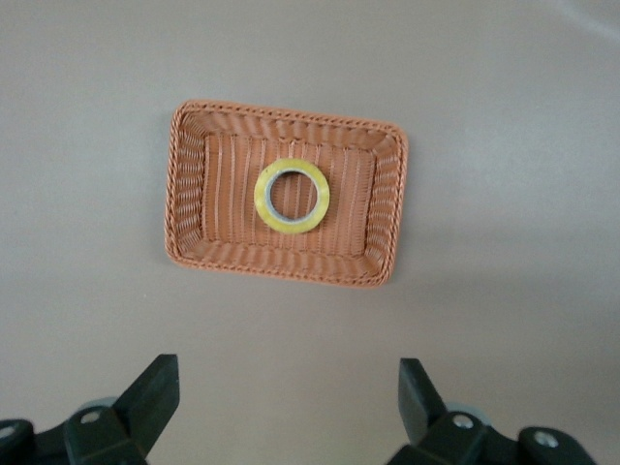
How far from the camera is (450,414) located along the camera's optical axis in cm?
11.1

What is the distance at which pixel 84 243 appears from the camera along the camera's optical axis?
61.8 centimetres

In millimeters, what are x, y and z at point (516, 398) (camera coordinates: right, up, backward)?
(362, -288, -661)

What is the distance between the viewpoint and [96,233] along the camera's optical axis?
616 millimetres

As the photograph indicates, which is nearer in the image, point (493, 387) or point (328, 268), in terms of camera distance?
point (328, 268)

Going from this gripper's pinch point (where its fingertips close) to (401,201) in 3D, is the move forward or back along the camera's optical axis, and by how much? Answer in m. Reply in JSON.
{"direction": "forward", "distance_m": 0.384}

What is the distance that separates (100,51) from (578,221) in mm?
821

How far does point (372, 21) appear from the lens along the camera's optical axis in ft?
1.897

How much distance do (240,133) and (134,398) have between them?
1.710 ft

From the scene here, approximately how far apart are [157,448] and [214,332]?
24.2 cm

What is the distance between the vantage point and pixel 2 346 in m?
0.639

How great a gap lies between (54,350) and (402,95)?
72.3 centimetres

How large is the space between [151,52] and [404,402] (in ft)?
2.067

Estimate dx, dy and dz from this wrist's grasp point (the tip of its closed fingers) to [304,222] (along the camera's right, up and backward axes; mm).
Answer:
(-2, 84, -400)

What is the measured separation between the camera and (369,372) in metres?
0.652

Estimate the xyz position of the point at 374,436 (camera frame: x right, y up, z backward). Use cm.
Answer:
(11.0, -35.7, -66.7)

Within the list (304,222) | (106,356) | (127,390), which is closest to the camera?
(127,390)

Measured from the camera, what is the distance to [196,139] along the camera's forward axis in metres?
0.578

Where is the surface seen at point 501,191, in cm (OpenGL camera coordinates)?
(31.0, 7.5, -61.5)

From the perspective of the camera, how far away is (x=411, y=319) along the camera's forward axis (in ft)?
2.103

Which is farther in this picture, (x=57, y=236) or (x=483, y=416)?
(x=483, y=416)

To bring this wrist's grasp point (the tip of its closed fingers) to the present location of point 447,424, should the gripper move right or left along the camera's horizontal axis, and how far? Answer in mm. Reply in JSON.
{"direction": "right", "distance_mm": 48}

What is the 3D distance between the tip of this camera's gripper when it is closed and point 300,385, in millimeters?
528

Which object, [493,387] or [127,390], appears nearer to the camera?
[127,390]

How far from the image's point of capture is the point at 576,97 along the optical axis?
596 mm

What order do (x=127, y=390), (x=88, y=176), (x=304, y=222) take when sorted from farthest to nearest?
(x=88, y=176) > (x=304, y=222) > (x=127, y=390)

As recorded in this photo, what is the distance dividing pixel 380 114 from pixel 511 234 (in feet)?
0.975
